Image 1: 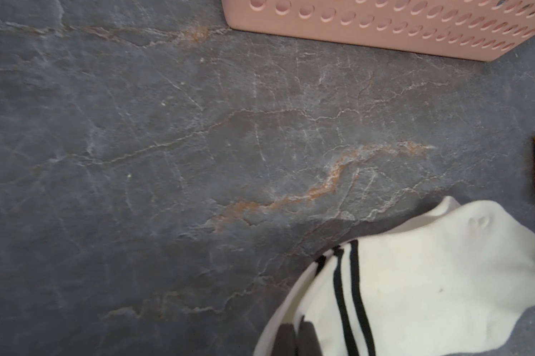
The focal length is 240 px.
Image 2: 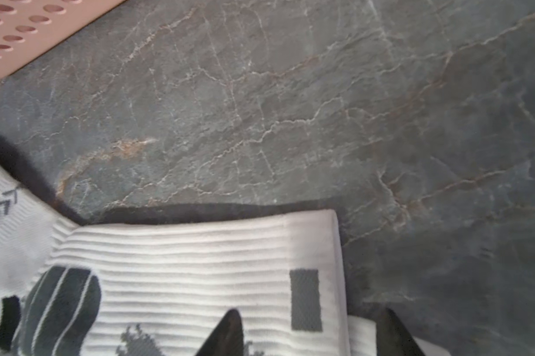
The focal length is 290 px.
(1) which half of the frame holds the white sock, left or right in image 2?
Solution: left
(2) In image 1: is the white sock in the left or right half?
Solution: right
